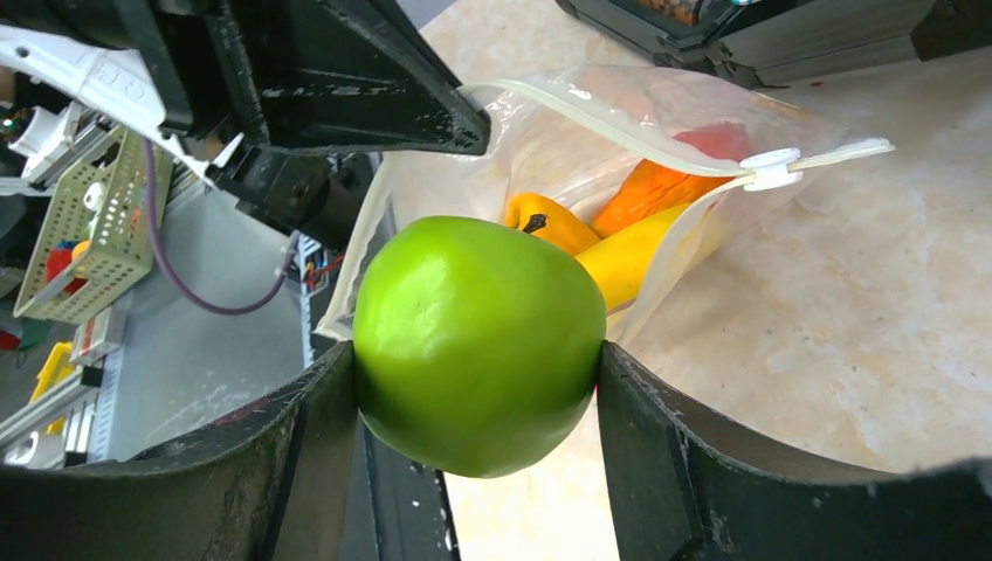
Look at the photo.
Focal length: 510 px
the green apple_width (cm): 6.5
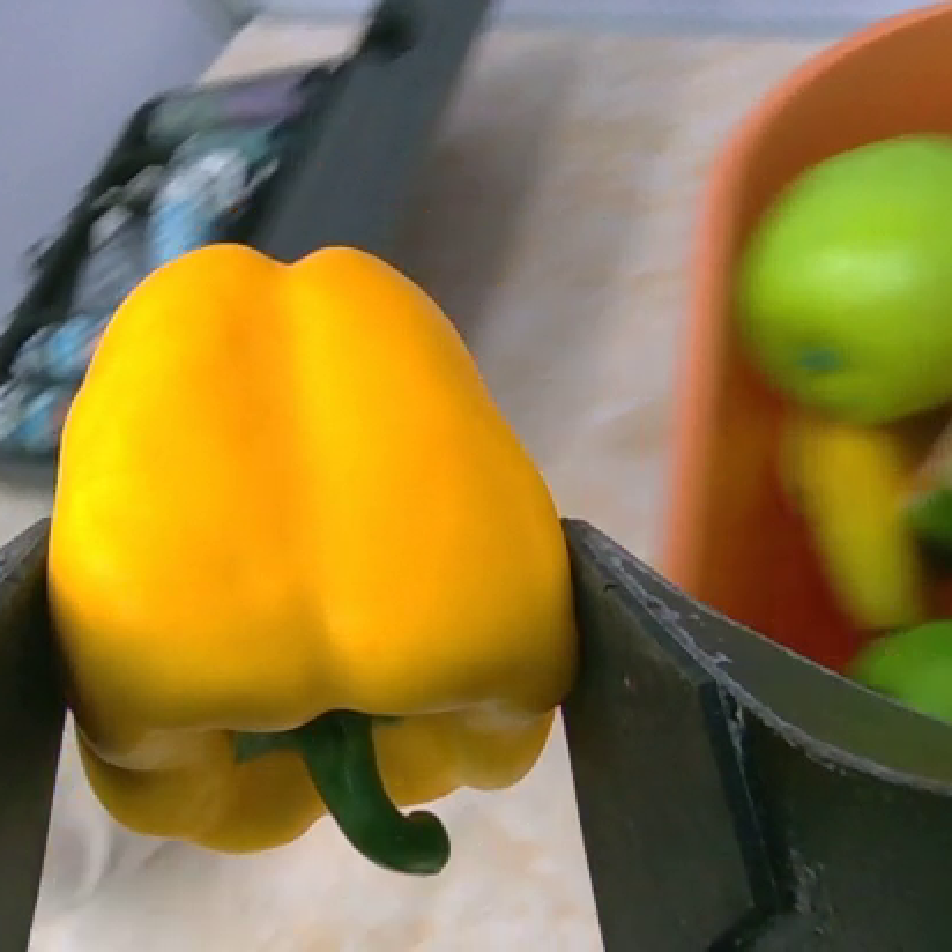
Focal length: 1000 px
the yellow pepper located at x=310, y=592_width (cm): 6.2
